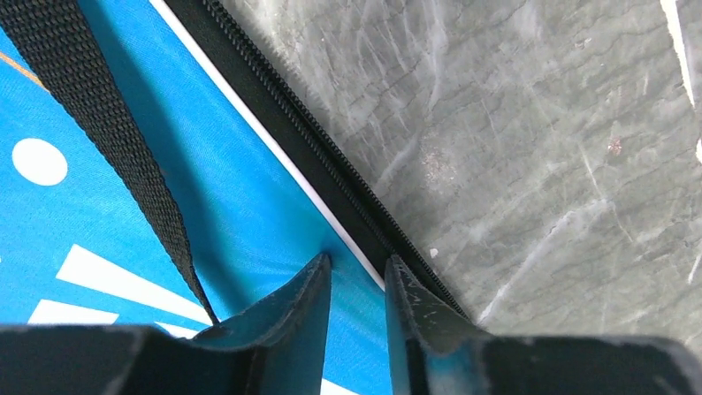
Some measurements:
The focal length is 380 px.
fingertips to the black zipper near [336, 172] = 4 centimeters.
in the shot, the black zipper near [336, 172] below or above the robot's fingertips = Above.
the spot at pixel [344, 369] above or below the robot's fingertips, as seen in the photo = Below.
